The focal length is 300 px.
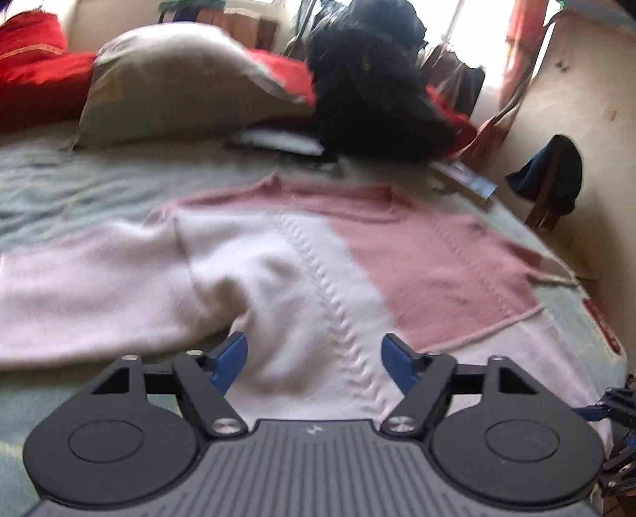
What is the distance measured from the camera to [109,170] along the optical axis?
1.042ft

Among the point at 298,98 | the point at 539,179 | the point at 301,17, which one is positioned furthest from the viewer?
the point at 301,17

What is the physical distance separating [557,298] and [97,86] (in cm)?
95.2

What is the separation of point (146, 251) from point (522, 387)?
24.6 cm

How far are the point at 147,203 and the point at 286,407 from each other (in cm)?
25.8

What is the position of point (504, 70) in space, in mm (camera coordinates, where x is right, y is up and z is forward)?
(1283, 1305, 1442)

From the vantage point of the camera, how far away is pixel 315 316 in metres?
0.219

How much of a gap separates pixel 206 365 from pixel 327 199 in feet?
1.060

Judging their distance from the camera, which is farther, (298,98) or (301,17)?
(301,17)

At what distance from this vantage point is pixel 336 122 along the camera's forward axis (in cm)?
56.0

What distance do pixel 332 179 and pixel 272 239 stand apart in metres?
0.241

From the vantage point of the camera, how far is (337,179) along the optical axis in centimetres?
48.3

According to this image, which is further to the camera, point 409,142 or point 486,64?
point 486,64

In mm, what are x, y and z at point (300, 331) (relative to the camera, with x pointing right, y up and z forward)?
(-12, -51, 204)

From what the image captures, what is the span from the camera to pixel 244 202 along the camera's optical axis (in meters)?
0.323

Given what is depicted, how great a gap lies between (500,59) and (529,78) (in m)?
0.269

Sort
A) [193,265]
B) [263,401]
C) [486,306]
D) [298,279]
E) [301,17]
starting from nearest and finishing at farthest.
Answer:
[263,401] < [193,265] < [298,279] < [486,306] < [301,17]

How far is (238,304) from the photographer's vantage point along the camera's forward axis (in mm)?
190

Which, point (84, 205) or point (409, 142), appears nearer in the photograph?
point (84, 205)

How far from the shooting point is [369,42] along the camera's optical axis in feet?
1.833

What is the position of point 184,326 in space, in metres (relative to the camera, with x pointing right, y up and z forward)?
(-0.087, -0.044, 0.177)

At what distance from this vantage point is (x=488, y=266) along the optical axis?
0.377m

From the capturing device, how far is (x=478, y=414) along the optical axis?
0.181 ft
